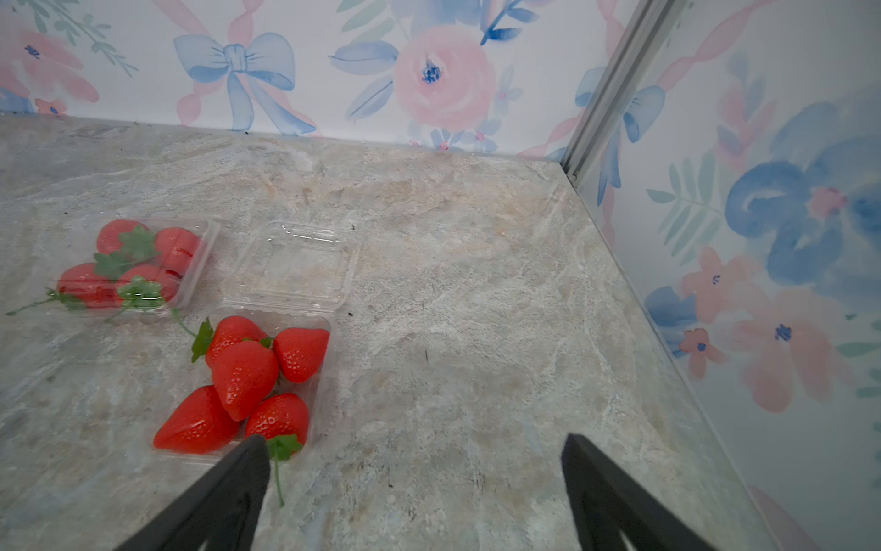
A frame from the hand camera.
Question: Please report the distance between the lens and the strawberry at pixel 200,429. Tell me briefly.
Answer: Close to 186 millimeters.

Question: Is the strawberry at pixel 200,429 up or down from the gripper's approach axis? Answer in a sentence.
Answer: Move down.

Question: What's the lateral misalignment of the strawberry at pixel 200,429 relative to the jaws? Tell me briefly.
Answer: From here, 134 millimeters left.

